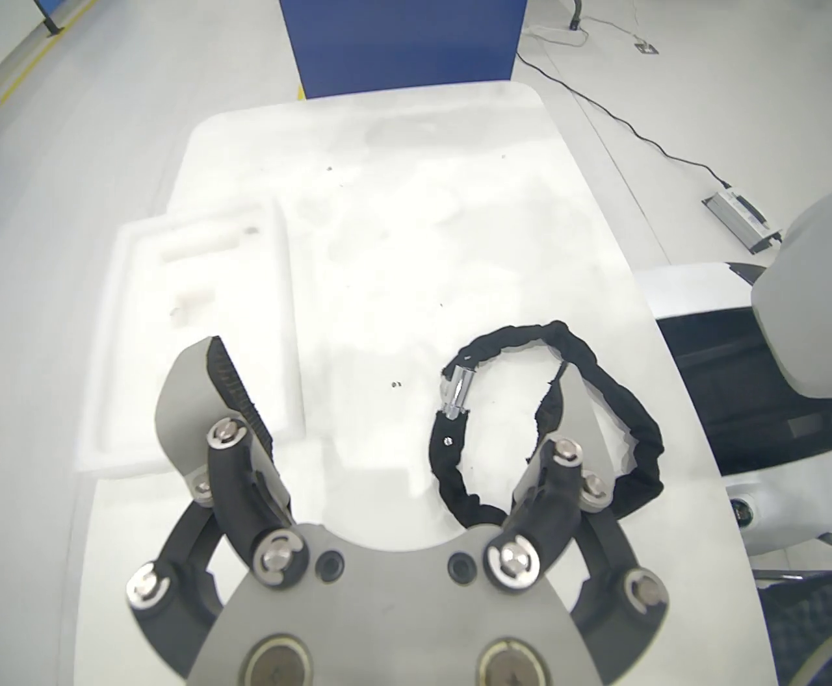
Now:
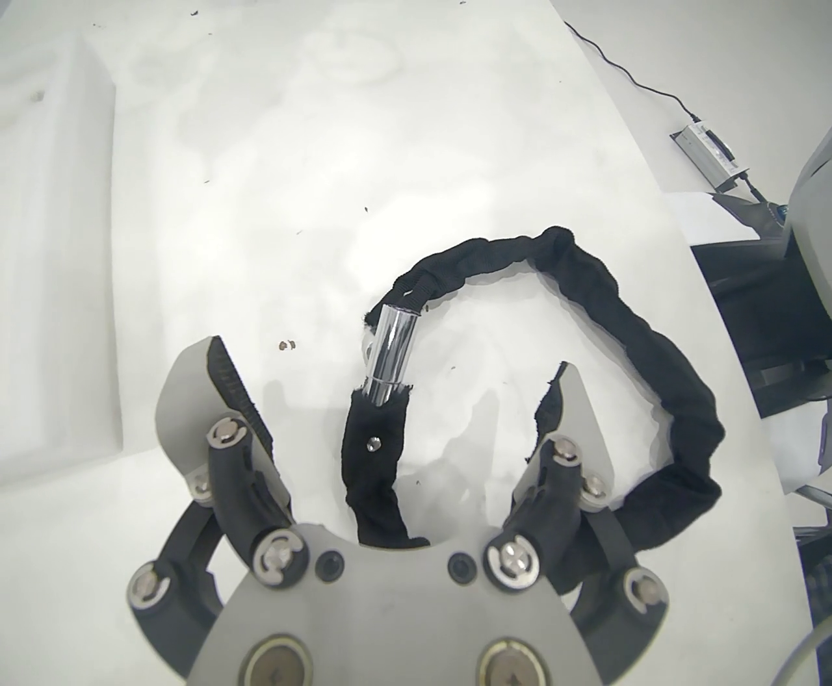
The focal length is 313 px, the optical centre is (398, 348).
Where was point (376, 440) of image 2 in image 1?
[449, 439]
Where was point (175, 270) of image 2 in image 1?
[332, 338]
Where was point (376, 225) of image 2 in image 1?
[447, 314]
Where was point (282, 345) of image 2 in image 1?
[393, 384]
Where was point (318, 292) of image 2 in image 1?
[413, 354]
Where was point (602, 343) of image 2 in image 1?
[590, 392]
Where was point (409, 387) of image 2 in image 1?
[468, 411]
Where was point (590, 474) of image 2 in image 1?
on the gripper
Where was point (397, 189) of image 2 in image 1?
[460, 292]
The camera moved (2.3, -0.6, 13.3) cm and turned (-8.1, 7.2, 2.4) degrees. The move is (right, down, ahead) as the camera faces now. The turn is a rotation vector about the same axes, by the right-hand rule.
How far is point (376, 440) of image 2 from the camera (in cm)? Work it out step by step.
Match in image 1: (449, 439)
Lens distortion: small
With the camera's turn undone = (449, 439) rotated by (8.1, -7.2, -2.4) degrees = (411, 390)
Shift in y = 390 - 440 = -50 px
Pixels from centre = 390 - 348 = 42 px
Depth = (focal length · move down - pixels from centre · move ahead) / shift = (313 · (-0.6) - 42 · 13.3) / (-50) = (-187.8 - 558.6) / (-50) = -746.4 / (-50) = 14.9 cm
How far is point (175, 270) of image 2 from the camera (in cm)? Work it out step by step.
Match in image 1: (332, 338)
Lens distortion: small
With the camera's turn undone = (332, 338) rotated by (8.1, -7.2, -2.4) degrees = (287, 296)
Shift in x = 287 - 175 = 112 px
Pixels from centre = 287 - 398 = -111 px
Depth = (focal length · move right - pixels from centre · move ahead) / shift = (313 · 2.3 - (-111) · 13.3) / 112 = (719.9 - (-1476.3)) / 112 = 2196.2 / 112 = 19.6 cm
